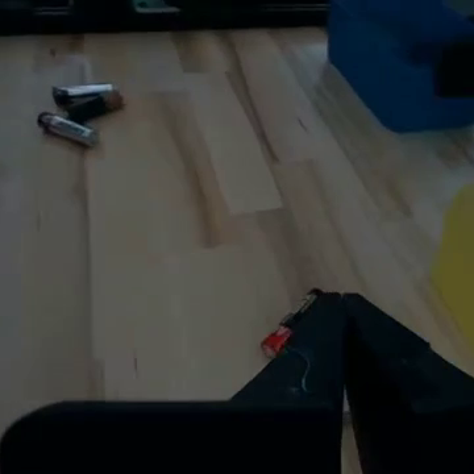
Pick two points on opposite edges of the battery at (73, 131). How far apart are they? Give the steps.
Actual size: about 5.1 cm
Edge pixels: (37, 118), (98, 140)
Apparent size = sqrt((98 - 37)^2 + (140 - 118)^2) = 65 px
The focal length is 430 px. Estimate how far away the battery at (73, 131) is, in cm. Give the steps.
Distance = focal length * actual size / apparent size = 430 * 5.1 / 65 = 33.7 cm
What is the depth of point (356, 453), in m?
0.208
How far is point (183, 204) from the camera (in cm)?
30.7
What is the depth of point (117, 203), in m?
0.300
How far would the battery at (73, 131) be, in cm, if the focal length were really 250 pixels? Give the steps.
Distance = focal length * actual size / apparent size = 250 * 5.1 / 65 = 19.6 cm
